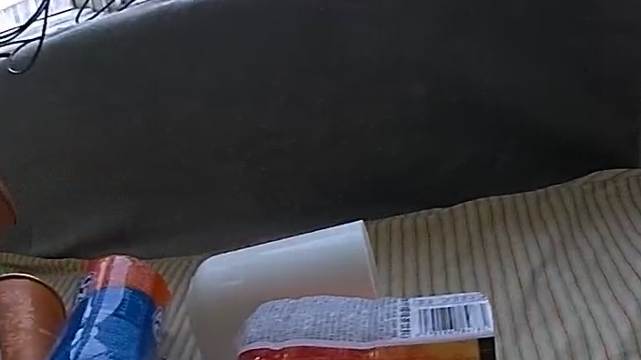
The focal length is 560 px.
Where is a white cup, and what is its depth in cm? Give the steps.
Position in the image: (286, 283)
Edges: (194, 336), (366, 232)
Size in the image = √((366 − 194)² + (336 − 232)²) = 201 px
Real size ≈ 10.6 cm
Distance from the camera = focal length × real size ÷ size in the image = 560 × 10.6 ÷ 201 = 29.5 cm
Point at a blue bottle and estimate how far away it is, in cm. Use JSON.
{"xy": [99, 346], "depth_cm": 25.5}
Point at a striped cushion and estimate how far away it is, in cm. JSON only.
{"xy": [582, 274], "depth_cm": 33.8}
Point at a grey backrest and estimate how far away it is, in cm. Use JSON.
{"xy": [309, 92], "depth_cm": 45.0}
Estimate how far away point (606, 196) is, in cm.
40.9
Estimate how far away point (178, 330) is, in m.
0.363
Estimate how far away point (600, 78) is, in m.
0.445
